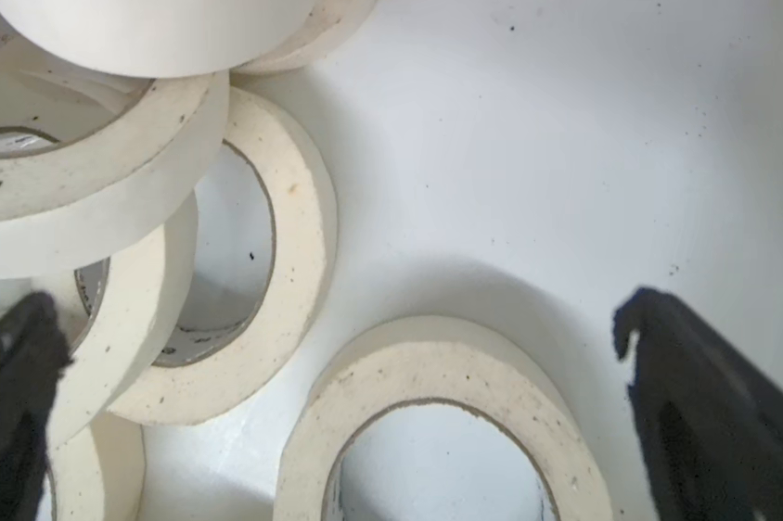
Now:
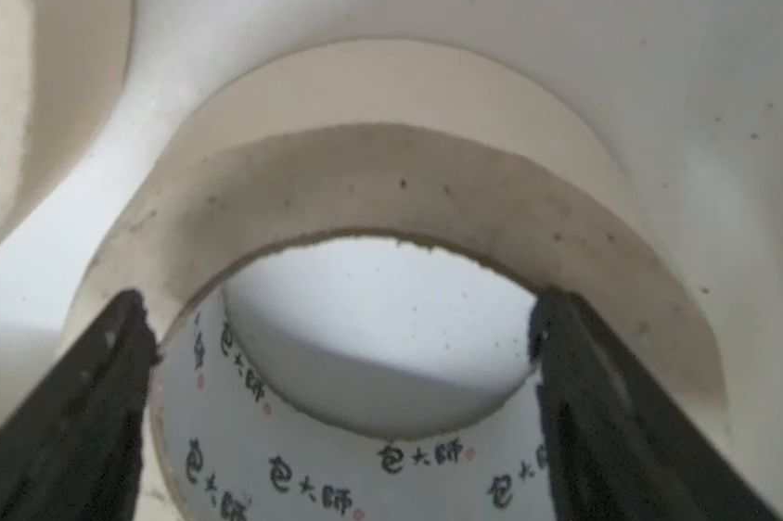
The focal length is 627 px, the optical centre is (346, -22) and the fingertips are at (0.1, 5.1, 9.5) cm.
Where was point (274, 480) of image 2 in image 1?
out of view
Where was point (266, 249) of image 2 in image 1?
[406, 401]
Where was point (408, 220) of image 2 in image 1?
[468, 398]
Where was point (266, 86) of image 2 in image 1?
[403, 326]
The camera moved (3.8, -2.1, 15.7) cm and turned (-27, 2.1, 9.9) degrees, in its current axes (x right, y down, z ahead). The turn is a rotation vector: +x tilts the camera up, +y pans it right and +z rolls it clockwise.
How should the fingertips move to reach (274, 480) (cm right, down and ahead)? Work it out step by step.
Same point in image 1: out of view, so can't triangulate
Estimated depth ≈ 13.7 cm
Right of the camera ≈ -1.6 cm
Down from the camera ≈ 10.3 cm
Offset = (right, down, depth) - fingertips = (-1.6, 10.3, 13.7) - (0.1, 5.1, 9.5) = (-1.7, 5.2, 4.2) cm
Would closing now pinch that exact spot? no
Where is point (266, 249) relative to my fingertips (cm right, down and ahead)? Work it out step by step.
Same point in image 1: (406, 401)
Lens distortion: small, but non-square pixels can throw off triangulation
Estimated depth ≈ 9.9 cm
Right of the camera ≈ -1.3 cm
Down from the camera ≈ 4.0 cm
Offset = (right, down, depth) - fingertips = (-1.3, 4.0, 9.9) - (0.1, 5.1, 9.5) = (-1.4, -1.1, 0.4) cm
Would closing now pinch that exact spot? maybe
